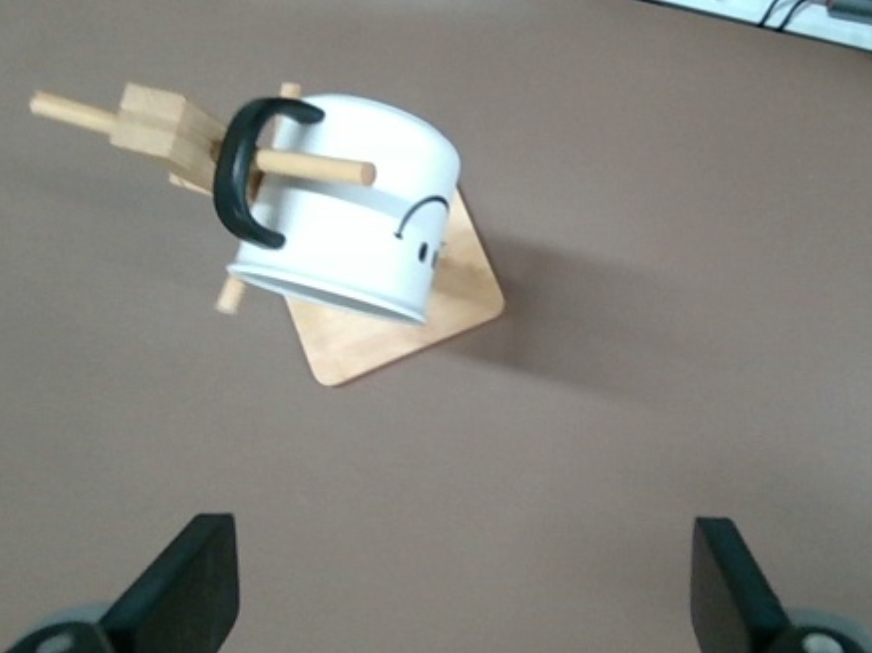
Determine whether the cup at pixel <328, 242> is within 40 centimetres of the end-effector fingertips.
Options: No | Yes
Yes
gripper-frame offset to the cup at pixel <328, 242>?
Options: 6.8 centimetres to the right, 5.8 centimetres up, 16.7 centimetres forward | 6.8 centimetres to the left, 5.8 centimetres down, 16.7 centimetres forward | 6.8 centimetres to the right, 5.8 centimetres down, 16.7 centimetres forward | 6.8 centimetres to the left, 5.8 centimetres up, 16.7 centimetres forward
6.8 centimetres to the left, 5.8 centimetres up, 16.7 centimetres forward
